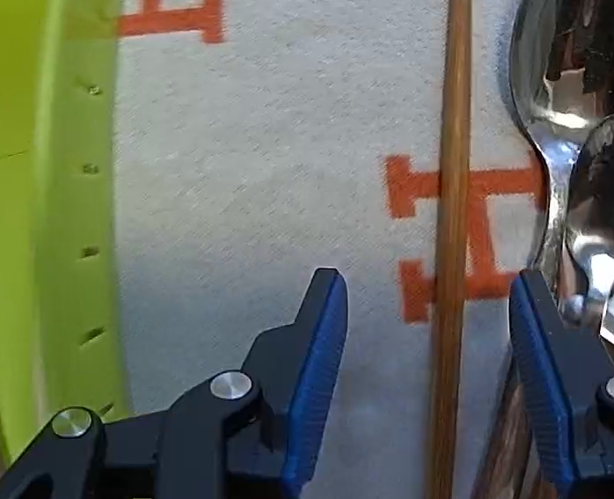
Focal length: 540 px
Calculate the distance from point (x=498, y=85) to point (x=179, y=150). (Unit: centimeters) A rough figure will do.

9cm

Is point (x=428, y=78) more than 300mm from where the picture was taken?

nope

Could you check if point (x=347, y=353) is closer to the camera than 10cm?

nope

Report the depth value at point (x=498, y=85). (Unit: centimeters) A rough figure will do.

14cm

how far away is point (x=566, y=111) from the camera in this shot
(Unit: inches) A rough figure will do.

5in

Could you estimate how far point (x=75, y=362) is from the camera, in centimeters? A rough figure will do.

12cm

